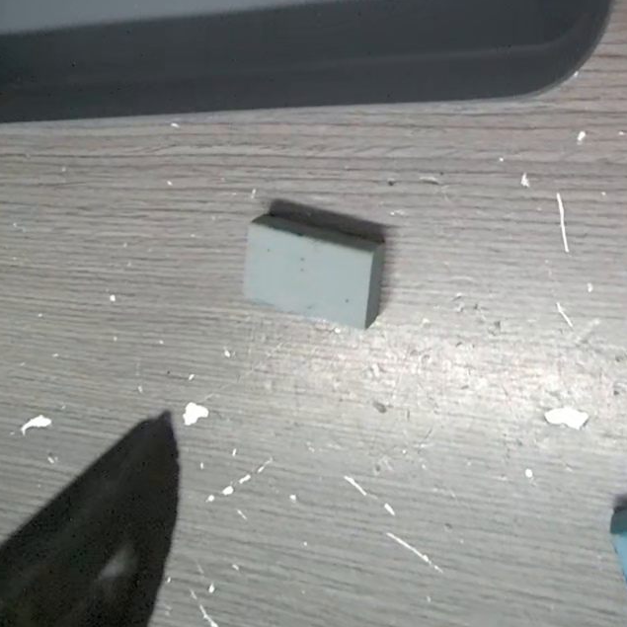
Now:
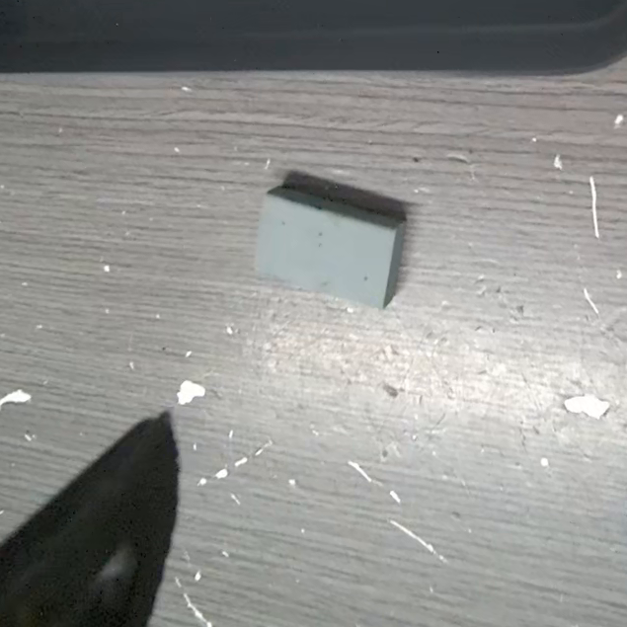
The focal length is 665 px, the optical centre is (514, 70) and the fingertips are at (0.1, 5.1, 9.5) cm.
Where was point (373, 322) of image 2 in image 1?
[359, 341]
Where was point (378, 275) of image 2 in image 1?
[359, 296]
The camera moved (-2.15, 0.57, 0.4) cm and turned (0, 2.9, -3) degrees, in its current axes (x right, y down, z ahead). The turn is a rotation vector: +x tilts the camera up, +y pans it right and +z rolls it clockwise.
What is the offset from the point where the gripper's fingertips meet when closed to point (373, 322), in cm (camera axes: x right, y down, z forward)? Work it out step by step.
Match in image 1: (359, 341)
Lens distortion: small
Without the rotation = (359, 341) rotated by (0, -2.9, 3) degrees = (309, 335)
Shift in x = 309 - 373 = -64 px
Pixels from centre = 309 - 514 = -205 px
Depth = (focal length * move right - pixels from centre * move ahead) / shift = (665 * (-2.15) - (-205) * 0.4) / (-64) = (-1429.75 - (-82)) / (-64) = -1347.75 / (-64) = 21.1 cm
Right of the camera ≈ -4.5 cm
Down from the camera ≈ 7.5 cm
From the fingertips = (right, down, depth) - fingertips = (-4.5, 7.5, 21.1) - (0.1, 5.1, 9.5) = (-4.6, 2.4, 11.6) cm
If I closed now, would that point be between the fingertips? no
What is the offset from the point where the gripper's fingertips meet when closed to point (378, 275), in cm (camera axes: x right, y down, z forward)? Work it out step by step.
Match in image 1: (359, 296)
Lens distortion: small
Without the rotation = (359, 296) rotated by (0, -2.9, 3) degrees = (311, 290)
Shift in x = 311 - 378 = -67 px
Pixels from centre = 311 - 514 = -203 px
Depth = (focal length * move right - pixels from centre * move ahead) / shift = (665 * (-2.15) - (-203) * 0.4) / (-67) = (-1429.75 - (-81.2)) / (-67) = -1348.55 / (-67) = 20.1 cm
Right of the camera ≈ -4.1 cm
Down from the camera ≈ 5.8 cm
From the fingertips = (right, down, depth) - fingertips = (-4.1, 5.8, 20.1) - (0.1, 5.1, 9.5) = (-4.2, 0.7, 10.6) cm
If I closed now, would that point be between the fingertips? no
